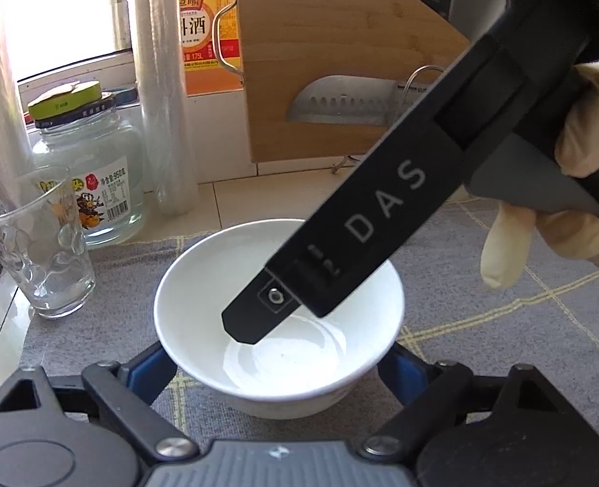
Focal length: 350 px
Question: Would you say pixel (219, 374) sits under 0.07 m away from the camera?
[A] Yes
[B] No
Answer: [B] No

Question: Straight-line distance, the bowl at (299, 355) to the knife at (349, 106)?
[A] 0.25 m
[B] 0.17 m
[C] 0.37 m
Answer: [A] 0.25 m

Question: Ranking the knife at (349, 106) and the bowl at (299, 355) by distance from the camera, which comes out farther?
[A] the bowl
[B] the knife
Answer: [B] the knife

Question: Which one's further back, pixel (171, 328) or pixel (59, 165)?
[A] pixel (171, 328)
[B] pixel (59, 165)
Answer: [B] pixel (59, 165)

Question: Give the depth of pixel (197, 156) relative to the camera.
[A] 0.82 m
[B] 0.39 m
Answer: [B] 0.39 m

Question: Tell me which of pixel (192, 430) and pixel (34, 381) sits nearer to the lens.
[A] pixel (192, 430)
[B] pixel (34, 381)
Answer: [B] pixel (34, 381)

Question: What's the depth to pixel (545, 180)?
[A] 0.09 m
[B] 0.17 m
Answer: [A] 0.09 m

